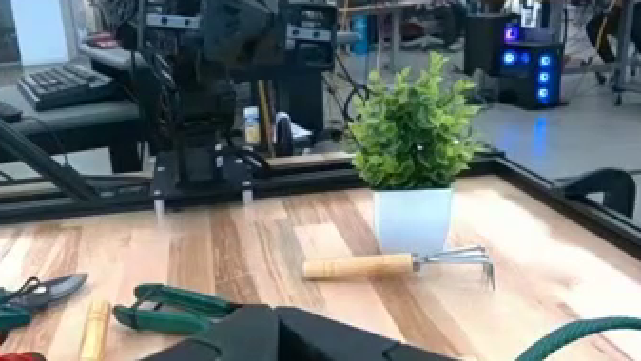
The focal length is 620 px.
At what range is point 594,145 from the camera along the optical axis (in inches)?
158.72

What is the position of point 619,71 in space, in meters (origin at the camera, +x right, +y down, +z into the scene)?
(2.130, -0.779, 4.982)

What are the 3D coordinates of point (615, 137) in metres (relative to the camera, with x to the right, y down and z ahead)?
(1.790, -0.251, 4.203)

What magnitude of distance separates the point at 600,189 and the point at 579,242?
0.321 ft

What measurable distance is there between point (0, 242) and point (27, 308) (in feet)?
0.67

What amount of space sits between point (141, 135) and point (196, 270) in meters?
0.56

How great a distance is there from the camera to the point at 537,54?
16.166 ft

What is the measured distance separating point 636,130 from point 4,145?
4.34 meters

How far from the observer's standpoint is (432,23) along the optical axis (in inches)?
204.16

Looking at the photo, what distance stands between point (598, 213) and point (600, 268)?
3.93 inches

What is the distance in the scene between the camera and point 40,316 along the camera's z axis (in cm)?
48.3

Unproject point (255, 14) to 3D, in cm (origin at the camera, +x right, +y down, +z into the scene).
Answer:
(-5.3, -13.2, 50.2)

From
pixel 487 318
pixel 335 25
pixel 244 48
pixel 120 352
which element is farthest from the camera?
pixel 335 25

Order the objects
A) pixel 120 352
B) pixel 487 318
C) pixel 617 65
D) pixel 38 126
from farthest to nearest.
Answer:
1. pixel 617 65
2. pixel 38 126
3. pixel 487 318
4. pixel 120 352

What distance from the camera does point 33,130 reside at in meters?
0.95

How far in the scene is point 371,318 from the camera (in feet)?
1.56

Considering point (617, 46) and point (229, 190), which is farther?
point (617, 46)

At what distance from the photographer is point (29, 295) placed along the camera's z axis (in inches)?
19.46

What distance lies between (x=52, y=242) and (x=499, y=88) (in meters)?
4.88

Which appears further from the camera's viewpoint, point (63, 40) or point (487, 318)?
point (63, 40)

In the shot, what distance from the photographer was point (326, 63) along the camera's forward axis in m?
0.60

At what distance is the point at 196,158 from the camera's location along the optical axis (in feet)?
2.42
